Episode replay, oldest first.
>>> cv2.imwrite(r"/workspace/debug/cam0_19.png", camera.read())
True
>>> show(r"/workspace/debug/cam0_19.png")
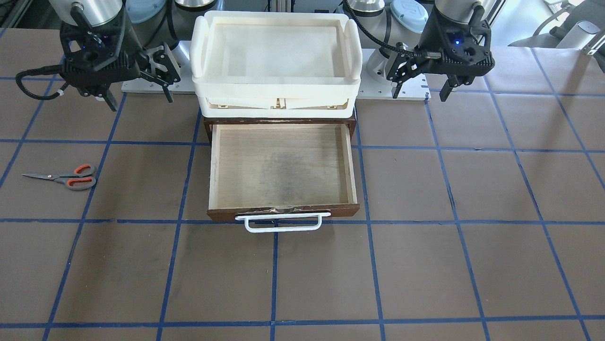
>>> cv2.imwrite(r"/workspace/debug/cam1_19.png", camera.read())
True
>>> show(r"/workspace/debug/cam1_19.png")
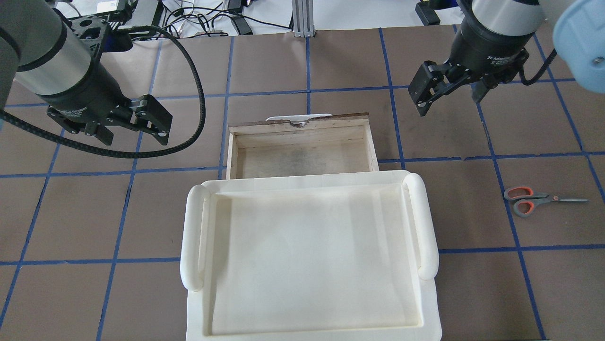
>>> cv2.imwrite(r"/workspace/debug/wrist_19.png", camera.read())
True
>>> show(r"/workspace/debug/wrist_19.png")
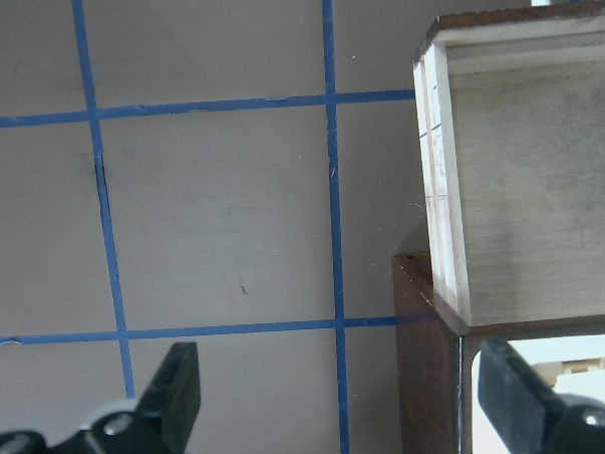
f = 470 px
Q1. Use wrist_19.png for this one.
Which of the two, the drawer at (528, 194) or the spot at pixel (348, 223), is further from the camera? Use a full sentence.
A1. Checking the drawer at (528, 194) against the spot at pixel (348, 223), the farther from the camera turns out to be the spot at pixel (348, 223).

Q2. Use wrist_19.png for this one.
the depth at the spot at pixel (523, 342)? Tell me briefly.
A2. The depth of the spot at pixel (523, 342) is 0.269m.

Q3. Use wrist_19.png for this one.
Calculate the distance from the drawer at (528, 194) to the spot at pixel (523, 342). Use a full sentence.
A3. The distance of the drawer at (528, 194) from the spot at pixel (523, 342) is about 0.142m.

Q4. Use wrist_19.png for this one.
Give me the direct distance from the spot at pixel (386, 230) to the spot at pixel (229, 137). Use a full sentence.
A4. In the real scene, the spot at pixel (386, 230) and the spot at pixel (229, 137) are separated by 0.186m, point to point.

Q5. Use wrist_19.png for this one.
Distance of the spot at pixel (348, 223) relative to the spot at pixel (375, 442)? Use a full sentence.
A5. The distance of the spot at pixel (375, 442) from the spot at pixel (348, 223) is about 0.252m.

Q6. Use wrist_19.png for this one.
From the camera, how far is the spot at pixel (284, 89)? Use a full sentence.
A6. The z-distance from the camera to the spot at pixel (284, 89) is 0.461m.

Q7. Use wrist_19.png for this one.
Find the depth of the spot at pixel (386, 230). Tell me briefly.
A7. The spot at pixel (386, 230) sits 0.484m from the camera.

